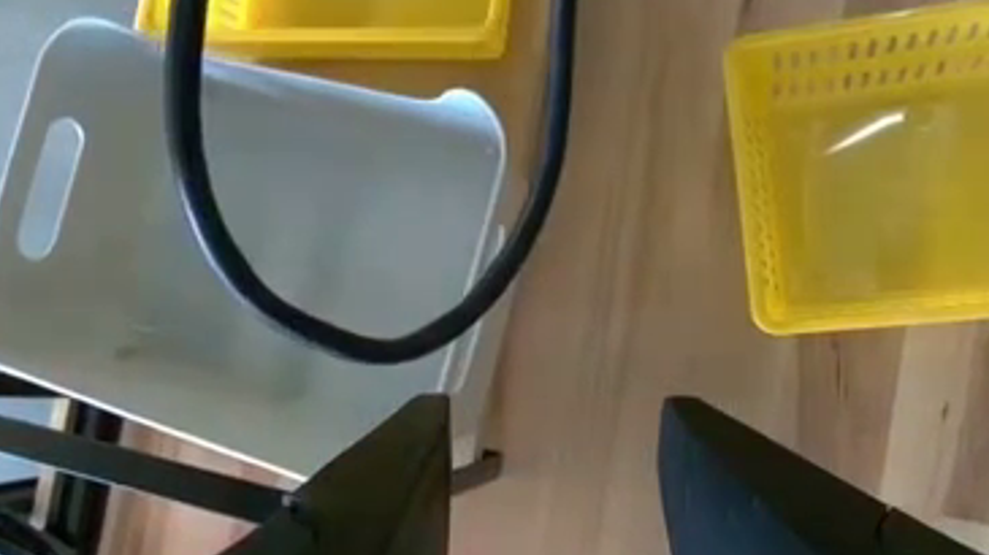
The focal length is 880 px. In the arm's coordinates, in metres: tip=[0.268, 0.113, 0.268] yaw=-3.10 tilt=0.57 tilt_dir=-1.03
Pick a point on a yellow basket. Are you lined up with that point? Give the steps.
Yellow basket: pixel (976, 144)
Where the gripper would land: (712, 420)
Error right in the picture ≈ 0.109 m
Error up in the picture ≈ 0.109 m
Picture right, in the arm's axes = (cos(yaw), sin(yaw)) = (cos(-3.10), sin(-3.10)) = (-0.999, -0.042)
Picture up, in the arm's axes = (-sin(yaw), cos(yaw)) = (0.042, -0.999)
Move = error right · picture right + error up · picture up = 0.109 · (-0.999, -0.042) + 0.109 · (0.042, -0.999) = (-0.104, -0.113) m
Target = tip + move = (0.268, 0.113) + (-0.104, -0.113) = (0.164, 0.000) m
Distance to move = √((-0.104)² + (-0.113)²) = 0.154 m
Lined up (within 0.02 m)? 0.154 ≥ 0.02, so no
